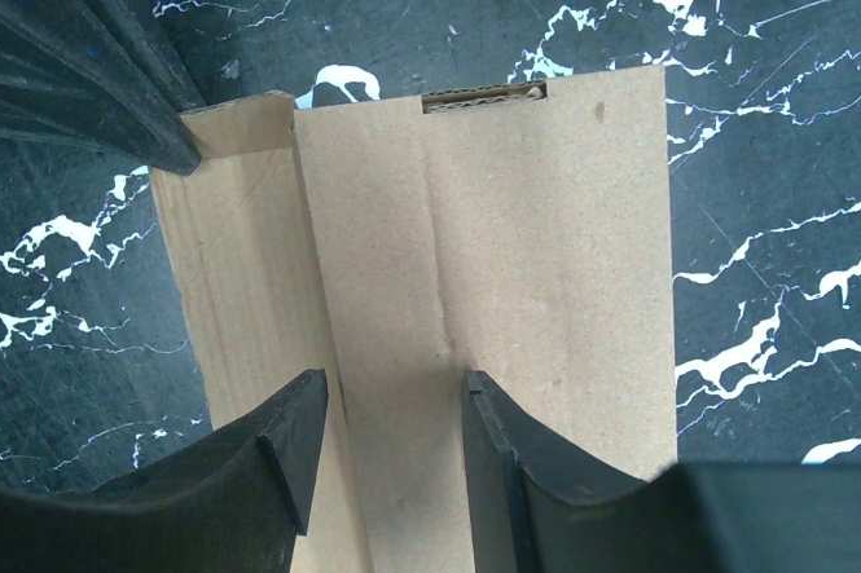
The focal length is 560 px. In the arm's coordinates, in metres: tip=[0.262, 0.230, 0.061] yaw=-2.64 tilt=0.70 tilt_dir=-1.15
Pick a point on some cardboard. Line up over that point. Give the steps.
Cardboard: pixel (488, 190)
Where the gripper would land: (389, 382)
Gap right in the picture ≈ 0.024 m
Gap up in the picture ≈ 0.050 m
Picture right, in the arm's axes = (cos(yaw), sin(yaw)) = (cos(-2.64), sin(-2.64)) = (-0.877, -0.481)
Picture up, in the arm's axes = (-sin(yaw), cos(yaw)) = (0.481, -0.877)
Move = gap right × picture right + gap up × picture up = 0.024 × (-0.877, -0.481) + 0.050 × (0.481, -0.877) = (0.003, -0.055) m
New position = tip + move = (0.262, 0.230) + (0.003, -0.055) = (0.265, 0.175) m
Length of the move = √(0.003² + (-0.055)²) = 0.055 m
Lined up before the move (within 0.02 m)? 0.055 ≥ 0.02, so no
